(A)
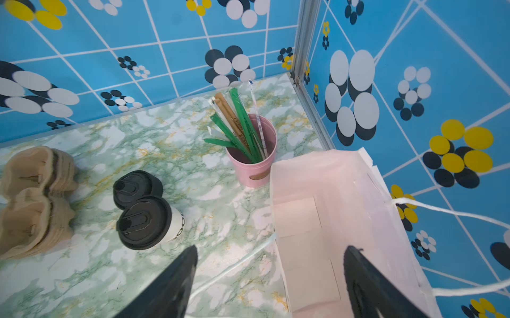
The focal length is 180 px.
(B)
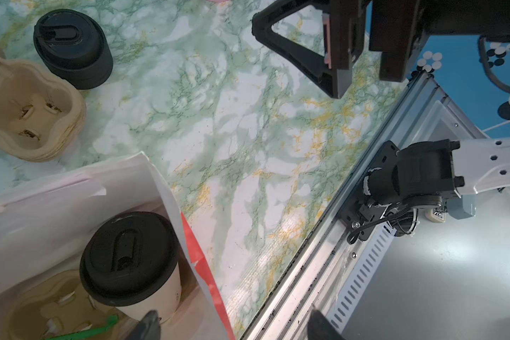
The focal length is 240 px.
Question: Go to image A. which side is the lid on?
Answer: Left.

